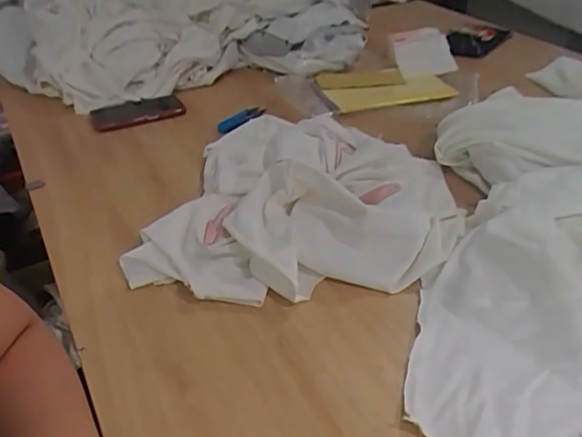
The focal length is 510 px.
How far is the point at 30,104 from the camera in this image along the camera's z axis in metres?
1.015

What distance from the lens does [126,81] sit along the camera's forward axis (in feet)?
3.437

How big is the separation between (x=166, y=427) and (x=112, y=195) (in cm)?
41.0

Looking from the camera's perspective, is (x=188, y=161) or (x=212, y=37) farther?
(x=212, y=37)

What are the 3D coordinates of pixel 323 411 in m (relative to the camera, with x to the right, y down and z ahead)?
(0.030, 0.178, 0.468)

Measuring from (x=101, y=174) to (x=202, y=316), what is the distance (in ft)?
1.164

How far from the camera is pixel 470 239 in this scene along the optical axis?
1.901 feet

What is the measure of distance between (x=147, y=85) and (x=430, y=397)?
843 millimetres

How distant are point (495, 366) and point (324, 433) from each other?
18.1 centimetres

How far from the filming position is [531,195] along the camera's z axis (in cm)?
64.1

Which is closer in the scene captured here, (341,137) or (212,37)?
(341,137)

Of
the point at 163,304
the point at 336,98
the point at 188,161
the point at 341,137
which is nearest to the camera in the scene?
the point at 163,304

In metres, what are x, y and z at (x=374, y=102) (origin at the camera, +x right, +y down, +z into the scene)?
(0.176, -0.243, 1.070)

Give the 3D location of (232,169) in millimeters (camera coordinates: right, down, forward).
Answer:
(-86, -71, 738)

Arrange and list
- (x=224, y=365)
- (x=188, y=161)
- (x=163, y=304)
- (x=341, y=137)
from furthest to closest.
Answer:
(x=188, y=161)
(x=341, y=137)
(x=163, y=304)
(x=224, y=365)

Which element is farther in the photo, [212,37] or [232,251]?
[212,37]

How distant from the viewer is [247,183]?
2.308ft

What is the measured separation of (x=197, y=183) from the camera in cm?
77.4

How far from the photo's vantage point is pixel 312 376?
498mm

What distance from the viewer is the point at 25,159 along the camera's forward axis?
83.4 cm

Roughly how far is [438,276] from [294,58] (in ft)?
2.393

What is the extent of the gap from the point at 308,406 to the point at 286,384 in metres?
0.031

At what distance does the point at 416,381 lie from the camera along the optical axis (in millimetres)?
488
